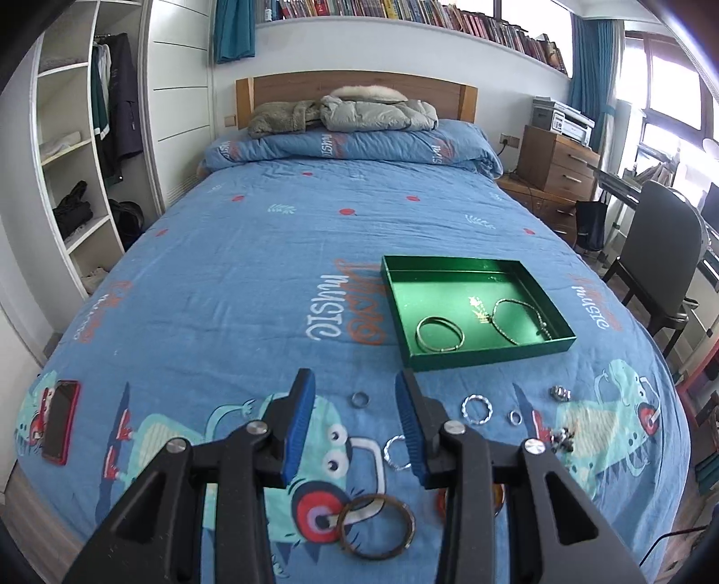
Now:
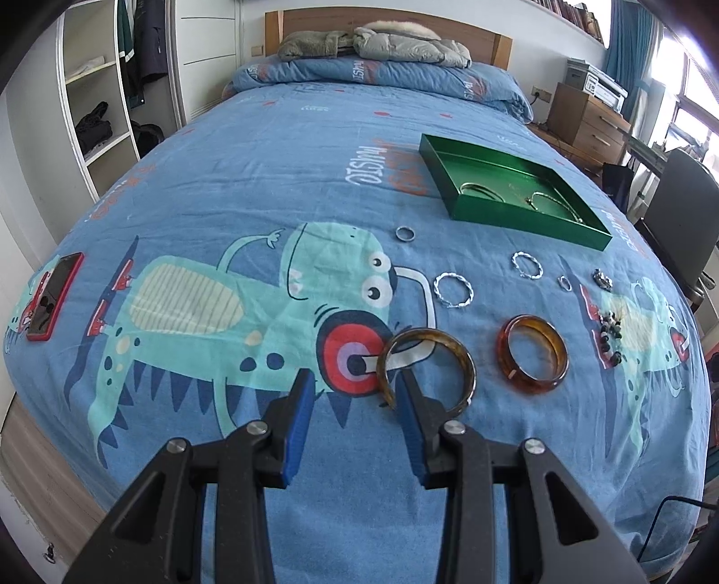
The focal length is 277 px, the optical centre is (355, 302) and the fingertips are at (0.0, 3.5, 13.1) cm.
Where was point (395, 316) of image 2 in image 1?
[351, 483]
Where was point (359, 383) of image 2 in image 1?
[325, 535]
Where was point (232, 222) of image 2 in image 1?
[209, 388]
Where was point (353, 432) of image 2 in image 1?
[324, 566]
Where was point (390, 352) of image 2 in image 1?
[348, 512]
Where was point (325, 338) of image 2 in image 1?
[297, 503]
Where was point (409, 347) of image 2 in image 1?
[363, 506]
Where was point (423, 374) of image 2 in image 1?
[373, 526]
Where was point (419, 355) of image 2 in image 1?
[370, 512]
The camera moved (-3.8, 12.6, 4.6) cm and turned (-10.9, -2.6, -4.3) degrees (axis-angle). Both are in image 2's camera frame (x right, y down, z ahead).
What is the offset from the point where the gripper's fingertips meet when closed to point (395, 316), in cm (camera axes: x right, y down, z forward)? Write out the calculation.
Match in image 1: (351, 483)
Lens distortion: too large to triangulate
Estimated depth ≈ 22.5 cm
Right of the camera = (x - centre x) * depth / focal length = (395 - 355) * 22.5 / 277 = 3.2 cm
Down from the camera = (y - centre y) * depth / focal length = (316 - 302) * 22.5 / 277 = 1.1 cm
Offset = (right, down, depth) - fingertips = (3.2, 1.1, 22.5) - (0.0, 3.5, 13.1) = (3.2, -2.4, 9.4) cm
Would the fingertips close on that exact spot? no
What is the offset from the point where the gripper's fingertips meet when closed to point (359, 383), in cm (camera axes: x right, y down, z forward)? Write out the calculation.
Match in image 1: (325, 535)
Lens distortion: too large to triangulate
Estimated depth ≈ 19.1 cm
Right of the camera ≈ 0.2 cm
Down from the camera ≈ 5.8 cm
Offset = (right, down, depth) - fingertips = (0.2, 5.8, 19.1) - (0.0, 3.5, 13.1) = (0.2, 2.3, 6.0) cm
Would the fingertips close on that exact spot? no
